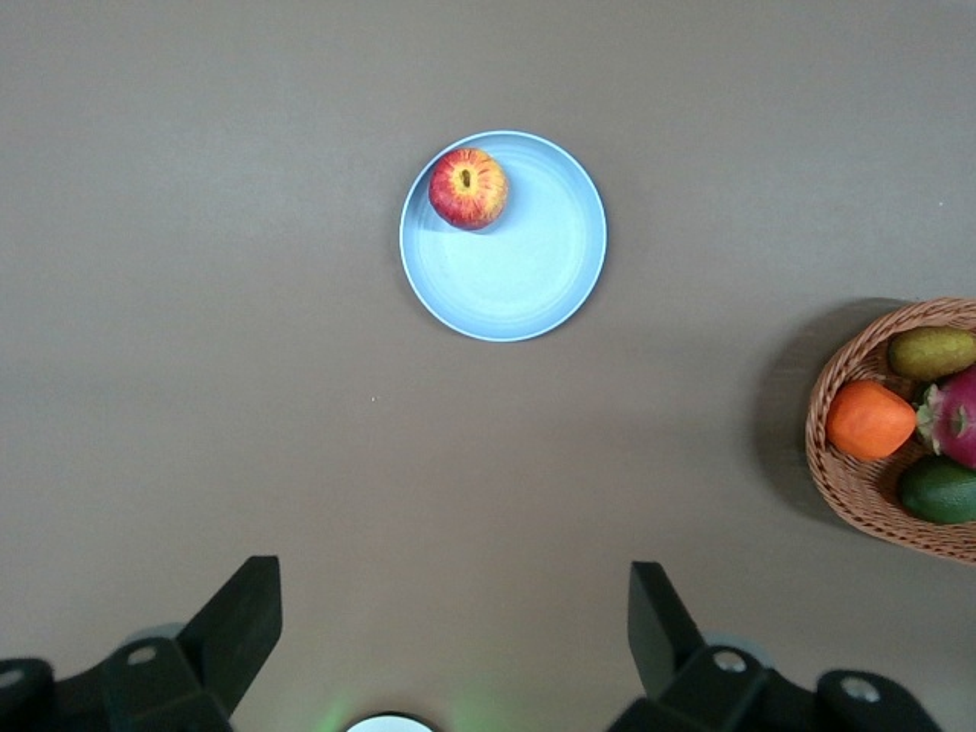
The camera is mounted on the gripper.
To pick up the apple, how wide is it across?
0.070 m.
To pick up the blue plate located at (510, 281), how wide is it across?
0.199 m.
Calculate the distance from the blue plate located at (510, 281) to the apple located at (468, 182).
0.112 m.
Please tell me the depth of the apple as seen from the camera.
0.525 m.
